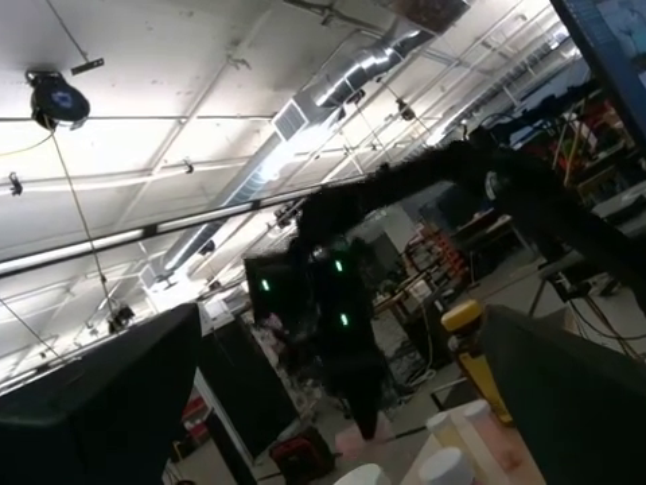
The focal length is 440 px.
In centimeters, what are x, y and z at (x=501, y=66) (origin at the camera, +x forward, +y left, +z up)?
(467.2, -187.6, 185.2)

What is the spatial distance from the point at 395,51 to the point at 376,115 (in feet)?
4.112

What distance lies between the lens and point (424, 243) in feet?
14.948

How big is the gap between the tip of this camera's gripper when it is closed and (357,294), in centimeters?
38.3

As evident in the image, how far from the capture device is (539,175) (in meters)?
0.525

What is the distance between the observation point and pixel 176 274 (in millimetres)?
4563

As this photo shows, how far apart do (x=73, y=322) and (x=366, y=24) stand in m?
3.799

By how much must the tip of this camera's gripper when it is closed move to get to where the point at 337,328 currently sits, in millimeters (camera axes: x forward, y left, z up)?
(372, -10, -74)

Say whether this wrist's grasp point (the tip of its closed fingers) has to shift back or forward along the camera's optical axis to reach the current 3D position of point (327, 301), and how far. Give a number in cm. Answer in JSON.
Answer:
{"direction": "forward", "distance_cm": 37.8}

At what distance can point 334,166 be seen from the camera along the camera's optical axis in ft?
15.950

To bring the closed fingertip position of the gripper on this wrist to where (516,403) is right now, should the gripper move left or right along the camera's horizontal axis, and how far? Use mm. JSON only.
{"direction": "right", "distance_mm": 36}

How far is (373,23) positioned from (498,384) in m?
4.110

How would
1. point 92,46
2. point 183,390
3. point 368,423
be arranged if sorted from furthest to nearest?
point 92,46
point 368,423
point 183,390

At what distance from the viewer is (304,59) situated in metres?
3.620

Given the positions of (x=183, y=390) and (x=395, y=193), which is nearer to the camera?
(x=183, y=390)

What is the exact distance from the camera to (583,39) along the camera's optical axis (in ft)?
2.658

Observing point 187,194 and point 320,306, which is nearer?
point 320,306

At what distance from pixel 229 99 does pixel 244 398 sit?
9.367 ft

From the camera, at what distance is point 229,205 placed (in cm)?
419.6

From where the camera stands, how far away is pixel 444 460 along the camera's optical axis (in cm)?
33.9

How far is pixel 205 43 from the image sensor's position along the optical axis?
2.825 m

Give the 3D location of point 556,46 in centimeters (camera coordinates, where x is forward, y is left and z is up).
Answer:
(445.2, -233.6, 196.2)

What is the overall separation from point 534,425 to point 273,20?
11.032ft

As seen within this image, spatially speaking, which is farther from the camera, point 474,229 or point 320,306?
point 474,229

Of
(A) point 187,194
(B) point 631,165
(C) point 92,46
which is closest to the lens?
(C) point 92,46

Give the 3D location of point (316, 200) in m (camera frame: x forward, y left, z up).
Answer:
(0.490, 0.007, 0.047)

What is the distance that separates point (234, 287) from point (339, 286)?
4.376 metres
